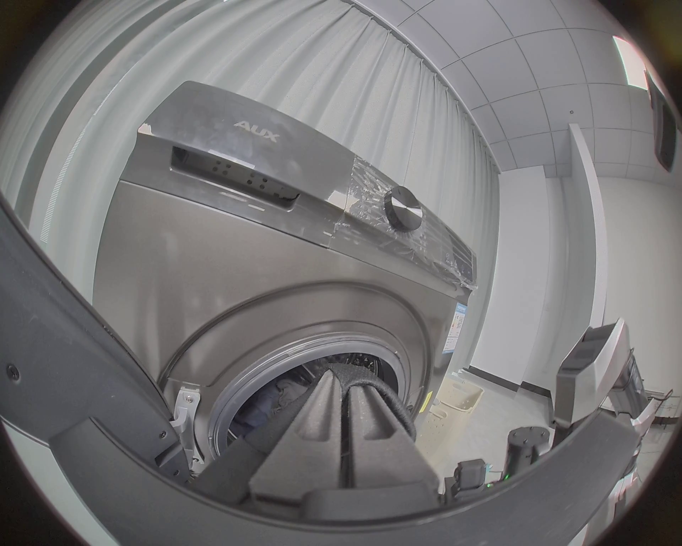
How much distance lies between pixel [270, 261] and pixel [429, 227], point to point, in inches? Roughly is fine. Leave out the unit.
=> 9
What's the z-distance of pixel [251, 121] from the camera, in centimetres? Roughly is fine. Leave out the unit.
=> 13
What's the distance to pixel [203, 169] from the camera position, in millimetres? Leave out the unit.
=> 123
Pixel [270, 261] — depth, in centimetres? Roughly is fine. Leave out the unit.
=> 16
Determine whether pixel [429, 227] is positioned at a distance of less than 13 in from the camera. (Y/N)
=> Y
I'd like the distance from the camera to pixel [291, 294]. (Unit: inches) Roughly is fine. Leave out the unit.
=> 7
